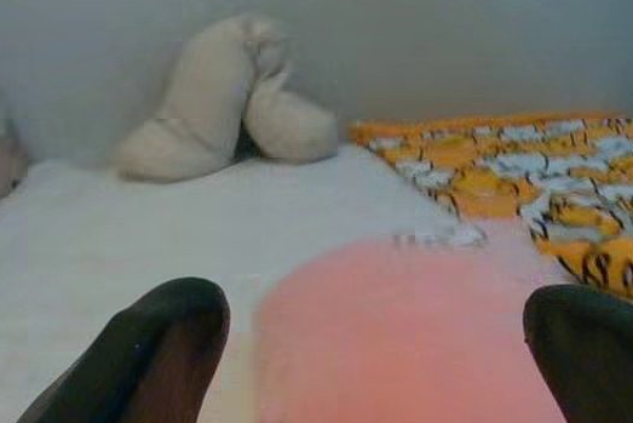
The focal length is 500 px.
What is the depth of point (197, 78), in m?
1.00
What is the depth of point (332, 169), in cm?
103.3
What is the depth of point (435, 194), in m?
0.85
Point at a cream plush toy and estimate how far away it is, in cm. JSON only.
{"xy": [231, 73], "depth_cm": 100.3}
